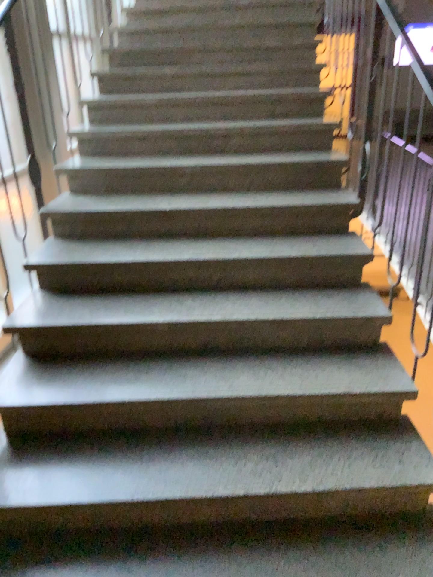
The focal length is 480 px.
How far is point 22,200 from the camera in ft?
7.23

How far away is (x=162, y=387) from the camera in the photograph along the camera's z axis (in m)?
1.82

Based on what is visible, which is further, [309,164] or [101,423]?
[309,164]

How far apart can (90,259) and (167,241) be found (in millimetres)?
393

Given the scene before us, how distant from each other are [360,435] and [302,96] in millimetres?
2151

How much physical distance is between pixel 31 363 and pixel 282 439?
1.08 meters

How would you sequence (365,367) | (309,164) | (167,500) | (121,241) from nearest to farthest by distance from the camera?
1. (167,500)
2. (365,367)
3. (121,241)
4. (309,164)

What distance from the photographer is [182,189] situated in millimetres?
2707

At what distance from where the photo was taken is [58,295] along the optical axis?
224cm

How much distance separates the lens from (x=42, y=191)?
3518 mm

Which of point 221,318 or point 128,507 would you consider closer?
point 128,507

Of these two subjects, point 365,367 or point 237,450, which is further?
point 365,367

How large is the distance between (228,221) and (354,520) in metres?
1.47

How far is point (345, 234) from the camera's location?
2.45 m

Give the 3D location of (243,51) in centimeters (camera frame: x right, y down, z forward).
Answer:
(20, -161, 338)

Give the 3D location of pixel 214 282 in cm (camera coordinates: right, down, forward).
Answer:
(-1, 0, 228)

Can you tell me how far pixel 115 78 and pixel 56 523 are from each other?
2909 millimetres

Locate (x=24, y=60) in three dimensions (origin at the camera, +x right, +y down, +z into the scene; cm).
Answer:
(-125, -145, 317)

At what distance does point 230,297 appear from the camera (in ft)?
7.13

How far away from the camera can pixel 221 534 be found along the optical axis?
1587 mm

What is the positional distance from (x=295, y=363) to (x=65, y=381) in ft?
3.00

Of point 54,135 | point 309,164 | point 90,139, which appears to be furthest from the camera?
point 54,135

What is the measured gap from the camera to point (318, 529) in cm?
160
